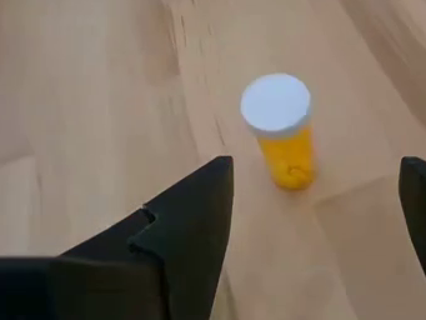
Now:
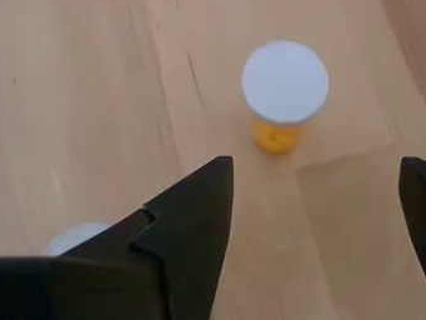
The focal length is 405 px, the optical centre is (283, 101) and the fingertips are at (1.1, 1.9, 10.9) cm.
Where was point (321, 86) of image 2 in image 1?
[304, 100]
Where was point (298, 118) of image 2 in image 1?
[290, 129]
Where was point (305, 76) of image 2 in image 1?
[292, 95]
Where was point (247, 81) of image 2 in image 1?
[247, 108]
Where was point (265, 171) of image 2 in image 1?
[285, 207]
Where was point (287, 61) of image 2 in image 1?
[279, 88]
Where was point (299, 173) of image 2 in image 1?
[317, 206]
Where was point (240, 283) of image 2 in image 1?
[268, 311]
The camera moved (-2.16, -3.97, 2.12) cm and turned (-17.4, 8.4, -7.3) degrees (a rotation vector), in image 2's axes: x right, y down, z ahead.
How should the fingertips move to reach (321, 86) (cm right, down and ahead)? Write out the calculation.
In image 1: (304, 100)
Lens distortion: small
Without the rotation = (304, 100) rotated by (17.4, -8.4, 7.3) degrees = (252, -28)
Shift in y = -28 − 86 = -114 px
Pixels from centre = -28 − 101 = -129 px
Depth = (focal length × move down − pixels from centre × move ahead) ÷ shift = (405 × (-3.97) − (-129) × 2.12) ÷ (-114) = (-1607.85 − (-273.48)) ÷ (-114) = -1334.37 ÷ (-114) = 11.7 cm
Right of the camera = (x − centre x) × depth ÷ focal length = (321 − 283) × 11.7 ÷ 405 = 1.1 cm
Down from the camera = (y − centre y) × depth ÷ focal length = (86 − 101) × 11.7 ÷ 405 = -0.4 cm
Offset = (right, down, depth) − fingertips = (1.1, -0.4, 11.7) − (1.1, 1.9, 10.9) = (0.0, -2.3, 0.8) cm
Between the fingers? no
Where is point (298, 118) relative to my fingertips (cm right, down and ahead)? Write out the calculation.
In image 1: (290, 129)
Lens distortion: small
Without the rotation = (290, 129) rotated by (17.4, -8.4, 7.3) degrees = (234, 1)
Shift in y = 1 − 118 = -117 px
Pixels from centre = 1 − 101 = -100 px
Depth = (focal length × move down − pixels from centre × move ahead) ÷ shift = (405 × (-3.97) − (-100) × 2.12) ÷ (-117) = (-1607.85 − (-212)) ÷ (-117) = -1395.85 ÷ (-117) = 11.9 cm
Right of the camera = (x − centre x) × depth ÷ focal length = (298 − 283) × 11.9 ÷ 405 = 0.4 cm
Down from the camera = (y − centre y) × depth ÷ focal length = (118 − 101) × 11.9 ÷ 405 = 0.5 cm
Offset = (right, down, depth) − fingertips = (0.4, 0.5, 11.9) − (1.1, 1.9, 10.9) = (-0.7, -1.4, 1.0) cm
Between the fingers? maybe
